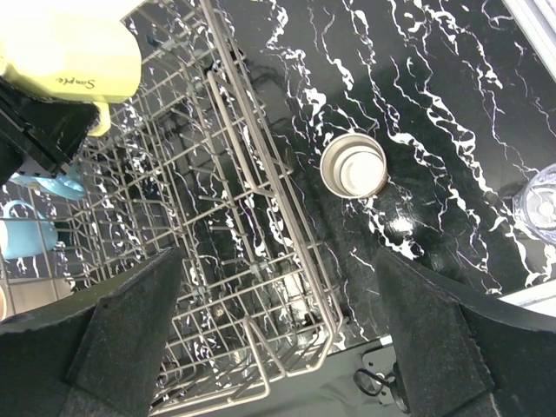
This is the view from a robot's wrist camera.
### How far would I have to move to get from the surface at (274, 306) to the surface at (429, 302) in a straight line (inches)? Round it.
roughly 18 inches

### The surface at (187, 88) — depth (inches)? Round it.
roughly 23 inches

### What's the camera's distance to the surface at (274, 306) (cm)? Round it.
roughly 52 centimetres

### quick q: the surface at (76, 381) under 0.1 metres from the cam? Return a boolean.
true

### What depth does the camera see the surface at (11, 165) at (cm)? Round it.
roughly 28 centimetres

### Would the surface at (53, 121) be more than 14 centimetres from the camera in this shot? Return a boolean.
true

